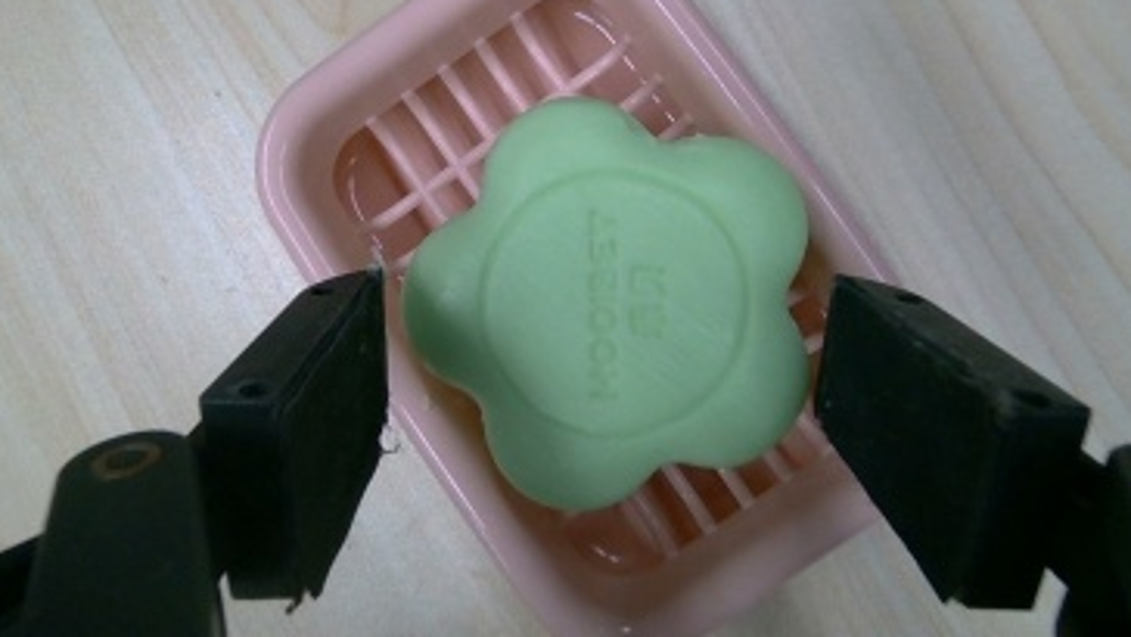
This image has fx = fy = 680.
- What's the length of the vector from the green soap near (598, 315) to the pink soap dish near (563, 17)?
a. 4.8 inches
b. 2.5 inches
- b. 2.5 inches
